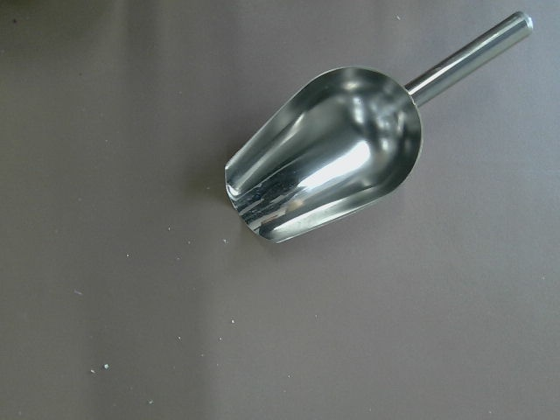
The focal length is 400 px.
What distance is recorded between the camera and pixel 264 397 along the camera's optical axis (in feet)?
1.03

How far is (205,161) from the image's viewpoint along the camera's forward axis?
31.5 centimetres

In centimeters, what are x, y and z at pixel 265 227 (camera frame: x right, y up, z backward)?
(-1.2, -1.5, -30.6)

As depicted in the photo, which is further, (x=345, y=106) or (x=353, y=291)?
(x=353, y=291)

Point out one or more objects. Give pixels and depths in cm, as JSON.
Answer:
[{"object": "metal scoop", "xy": [328, 179], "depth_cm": 29.9}]

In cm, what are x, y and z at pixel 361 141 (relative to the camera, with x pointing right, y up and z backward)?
(5.9, 4.9, -29.6)

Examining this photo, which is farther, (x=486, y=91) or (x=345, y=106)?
(x=486, y=91)

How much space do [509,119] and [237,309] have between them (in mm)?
265

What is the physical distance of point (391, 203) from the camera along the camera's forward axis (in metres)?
0.32

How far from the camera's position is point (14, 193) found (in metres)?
0.31

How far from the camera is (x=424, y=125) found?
12.70 inches

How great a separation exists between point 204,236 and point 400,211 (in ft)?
0.51

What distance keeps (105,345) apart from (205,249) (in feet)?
0.34

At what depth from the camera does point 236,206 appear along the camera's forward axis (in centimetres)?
30.9

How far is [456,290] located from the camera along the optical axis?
323 millimetres

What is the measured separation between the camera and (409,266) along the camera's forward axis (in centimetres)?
32.1

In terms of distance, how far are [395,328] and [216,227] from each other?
16.2 centimetres
